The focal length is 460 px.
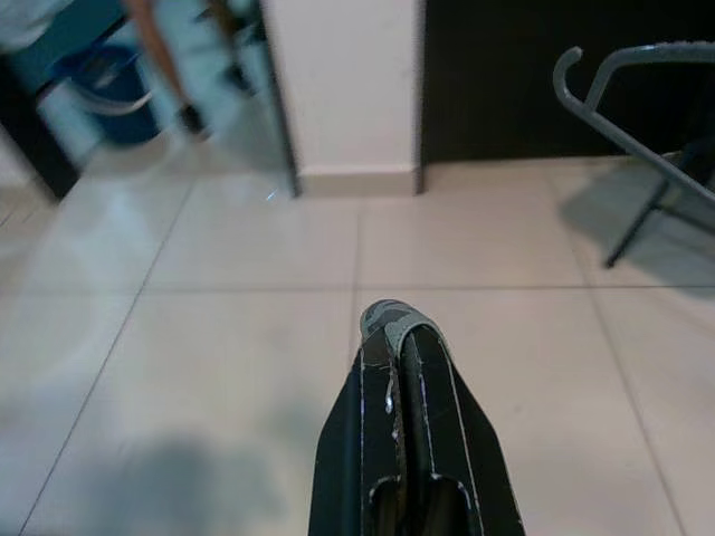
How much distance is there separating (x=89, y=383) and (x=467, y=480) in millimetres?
1012

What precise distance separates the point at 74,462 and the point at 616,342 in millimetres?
1037

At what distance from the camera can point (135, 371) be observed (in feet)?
2.930

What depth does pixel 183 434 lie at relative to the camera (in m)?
0.818

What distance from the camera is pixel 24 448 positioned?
82.4 cm

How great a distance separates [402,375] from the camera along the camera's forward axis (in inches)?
3.19

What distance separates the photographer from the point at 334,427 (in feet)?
0.243

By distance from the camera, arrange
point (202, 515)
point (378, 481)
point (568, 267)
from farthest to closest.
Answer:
point (568, 267) > point (202, 515) > point (378, 481)

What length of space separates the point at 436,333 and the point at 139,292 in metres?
1.066

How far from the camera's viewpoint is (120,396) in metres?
0.866

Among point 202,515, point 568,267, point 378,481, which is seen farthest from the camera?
point 568,267

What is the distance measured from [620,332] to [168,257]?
3.309 feet

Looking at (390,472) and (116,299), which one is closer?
(390,472)

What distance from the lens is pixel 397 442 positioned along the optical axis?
0.226 feet

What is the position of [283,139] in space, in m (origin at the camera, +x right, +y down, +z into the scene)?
(-0.187, -0.307, 1.065)

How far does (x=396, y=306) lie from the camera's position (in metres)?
0.101

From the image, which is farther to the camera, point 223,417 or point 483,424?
point 223,417

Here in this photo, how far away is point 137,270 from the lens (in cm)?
105.5

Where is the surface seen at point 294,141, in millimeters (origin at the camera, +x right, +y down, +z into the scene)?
(-160, -301, 1065)

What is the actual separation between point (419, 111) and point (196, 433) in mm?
805

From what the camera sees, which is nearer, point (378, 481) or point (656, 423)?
point (378, 481)

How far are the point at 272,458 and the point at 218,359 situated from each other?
0.744ft

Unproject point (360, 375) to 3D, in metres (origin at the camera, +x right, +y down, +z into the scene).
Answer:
(0.000, 0.020, 0.081)
